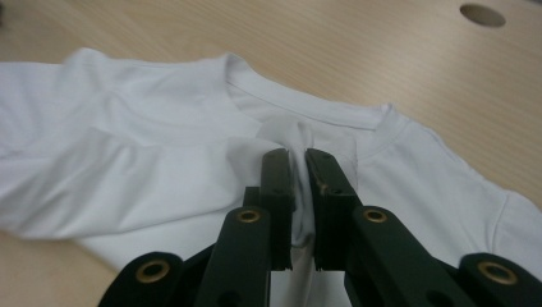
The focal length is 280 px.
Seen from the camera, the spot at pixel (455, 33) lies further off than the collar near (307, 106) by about 75 mm.
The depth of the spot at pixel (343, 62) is 247 mm.
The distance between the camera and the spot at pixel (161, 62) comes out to 229 mm.
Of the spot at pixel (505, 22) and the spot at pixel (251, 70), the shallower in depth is the spot at pixel (251, 70).
